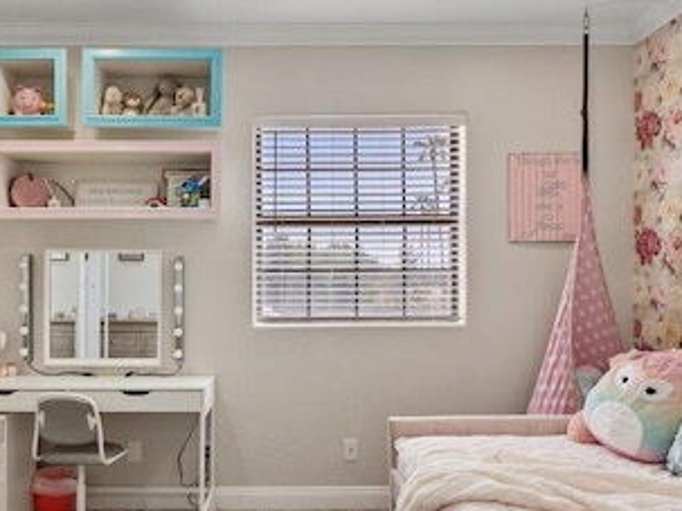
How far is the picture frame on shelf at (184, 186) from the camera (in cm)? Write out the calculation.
Edges: (163, 188), (211, 188)
Real size: about 26.3 cm
Size in the image = 211 - 163 = 48 px
Focal length: about 630 px
Distance from the camera = focal length * real size / size in the image = 630 * 26.3 / 48 = 345.2 cm
